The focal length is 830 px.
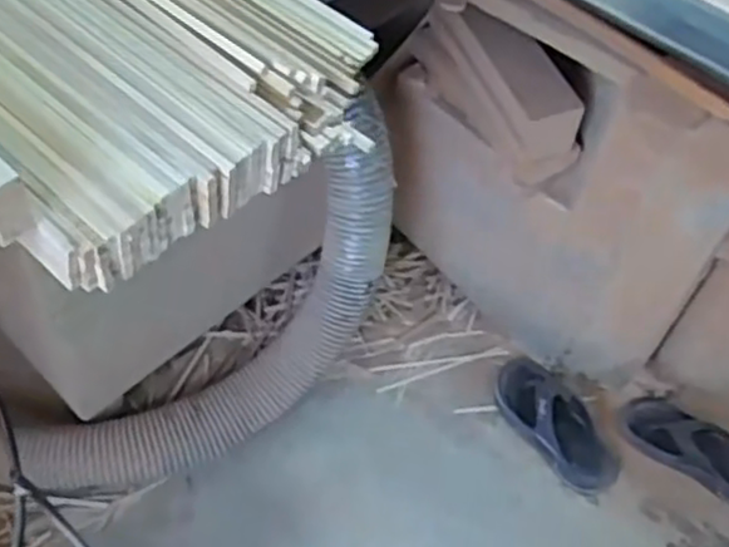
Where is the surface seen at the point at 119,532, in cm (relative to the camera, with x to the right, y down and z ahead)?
(-42.6, 45.2, 142.7)

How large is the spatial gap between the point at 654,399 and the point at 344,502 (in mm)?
651

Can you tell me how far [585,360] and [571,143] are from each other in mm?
497

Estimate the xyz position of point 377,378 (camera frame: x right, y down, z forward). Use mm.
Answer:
(24, 209, 1672)

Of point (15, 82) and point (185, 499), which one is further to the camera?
point (185, 499)

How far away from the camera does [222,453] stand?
1511 millimetres

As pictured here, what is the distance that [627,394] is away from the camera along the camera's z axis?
170.0cm

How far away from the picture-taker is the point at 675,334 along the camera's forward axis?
1.588 meters

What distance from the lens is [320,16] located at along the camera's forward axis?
90.3 centimetres

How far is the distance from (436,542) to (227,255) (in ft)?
2.286

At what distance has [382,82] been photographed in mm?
1548

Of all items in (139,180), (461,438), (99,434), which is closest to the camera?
(139,180)

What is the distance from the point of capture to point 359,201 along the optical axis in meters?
1.384

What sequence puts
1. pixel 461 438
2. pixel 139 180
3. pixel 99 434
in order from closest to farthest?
pixel 139 180
pixel 99 434
pixel 461 438

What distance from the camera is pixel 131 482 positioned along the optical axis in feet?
4.794

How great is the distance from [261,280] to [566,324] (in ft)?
2.078

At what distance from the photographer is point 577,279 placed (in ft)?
4.976

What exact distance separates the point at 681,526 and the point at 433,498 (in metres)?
0.452

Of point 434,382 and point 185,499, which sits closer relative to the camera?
point 185,499

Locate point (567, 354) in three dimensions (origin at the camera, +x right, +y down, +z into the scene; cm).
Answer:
(39.2, 15.7, 165.3)

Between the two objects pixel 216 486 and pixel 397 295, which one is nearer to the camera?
pixel 216 486

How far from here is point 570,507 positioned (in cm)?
156.0

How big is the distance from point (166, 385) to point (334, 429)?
0.347 m
